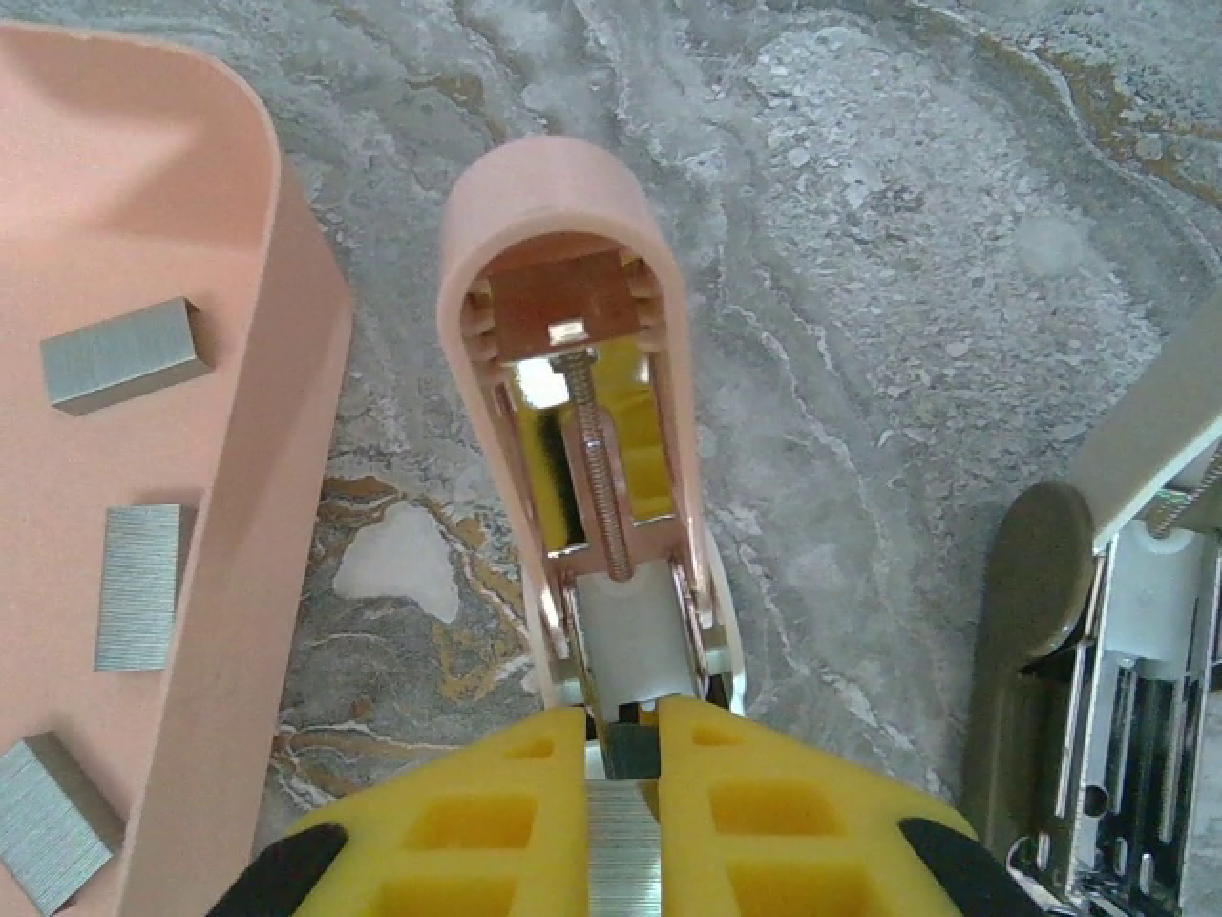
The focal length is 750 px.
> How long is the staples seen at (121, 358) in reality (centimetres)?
~2.6 cm
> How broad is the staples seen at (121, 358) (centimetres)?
~1.4 cm
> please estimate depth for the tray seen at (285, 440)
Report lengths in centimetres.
~10.3 cm
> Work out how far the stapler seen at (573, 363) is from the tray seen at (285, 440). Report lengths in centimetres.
~5.1 cm
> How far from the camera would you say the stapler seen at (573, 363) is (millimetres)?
~74 mm
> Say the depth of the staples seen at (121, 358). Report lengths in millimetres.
~125 mm
